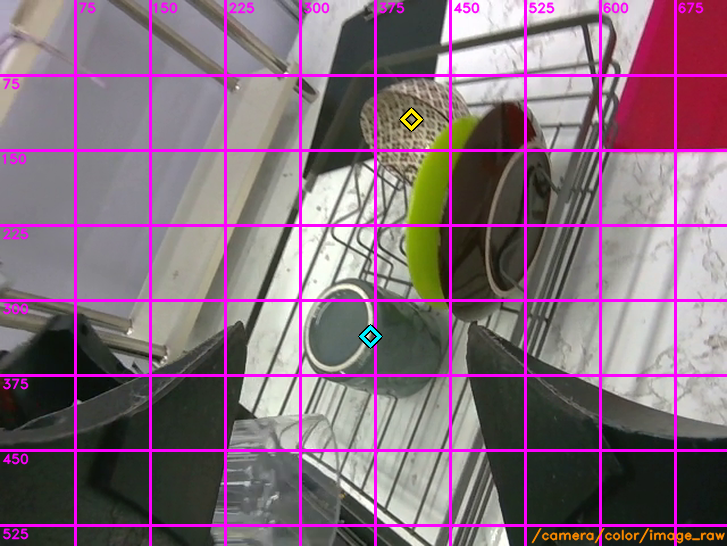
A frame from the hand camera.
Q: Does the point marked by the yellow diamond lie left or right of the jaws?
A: right
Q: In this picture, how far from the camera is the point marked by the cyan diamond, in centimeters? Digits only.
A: 32.7
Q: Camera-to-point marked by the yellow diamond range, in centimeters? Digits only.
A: 41.2
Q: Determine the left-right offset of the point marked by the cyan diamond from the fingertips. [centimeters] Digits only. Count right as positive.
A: 0.9
